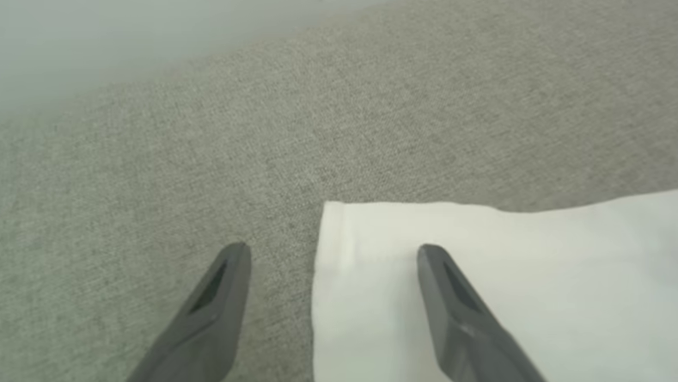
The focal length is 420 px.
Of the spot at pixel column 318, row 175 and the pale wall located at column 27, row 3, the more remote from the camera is the pale wall located at column 27, row 3.
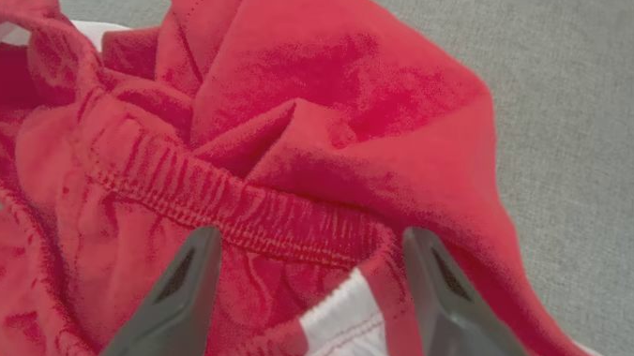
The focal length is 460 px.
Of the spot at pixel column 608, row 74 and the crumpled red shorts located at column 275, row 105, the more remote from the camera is the spot at pixel column 608, row 74.
